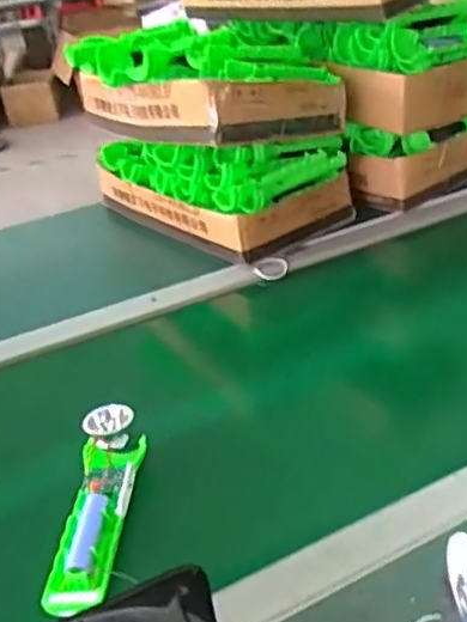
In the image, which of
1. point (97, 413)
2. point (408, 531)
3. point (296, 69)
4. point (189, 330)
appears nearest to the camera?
point (408, 531)

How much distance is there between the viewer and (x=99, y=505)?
1.890 ft

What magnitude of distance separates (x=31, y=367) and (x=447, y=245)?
661 millimetres

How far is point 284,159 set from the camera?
992 mm

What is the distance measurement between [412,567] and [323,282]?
58.8 centimetres

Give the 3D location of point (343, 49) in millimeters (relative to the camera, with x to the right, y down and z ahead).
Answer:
(159, -378, 1008)

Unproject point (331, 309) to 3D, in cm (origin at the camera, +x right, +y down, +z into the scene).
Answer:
(14.8, -0.3, 106.3)

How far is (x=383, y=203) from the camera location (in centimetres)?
106.0

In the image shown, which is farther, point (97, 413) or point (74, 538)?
point (97, 413)

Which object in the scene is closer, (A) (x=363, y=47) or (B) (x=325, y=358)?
(A) (x=363, y=47)

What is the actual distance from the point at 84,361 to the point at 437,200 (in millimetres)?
585

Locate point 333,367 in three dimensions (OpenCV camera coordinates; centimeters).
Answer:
(15.5, 8.8, 108.3)

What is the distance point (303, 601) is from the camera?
49.5 cm

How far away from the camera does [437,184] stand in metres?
1.070

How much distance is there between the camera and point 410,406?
44.90 inches

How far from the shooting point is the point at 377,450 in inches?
44.38

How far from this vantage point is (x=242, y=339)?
3.480 feet

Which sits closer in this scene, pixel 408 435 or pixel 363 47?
pixel 363 47

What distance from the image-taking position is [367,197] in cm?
105.6

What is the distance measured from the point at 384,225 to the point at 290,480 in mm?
413

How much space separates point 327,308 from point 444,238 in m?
0.237

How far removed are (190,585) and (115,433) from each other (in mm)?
339

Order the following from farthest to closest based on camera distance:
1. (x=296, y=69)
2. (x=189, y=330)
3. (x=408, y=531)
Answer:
(x=189, y=330) → (x=296, y=69) → (x=408, y=531)
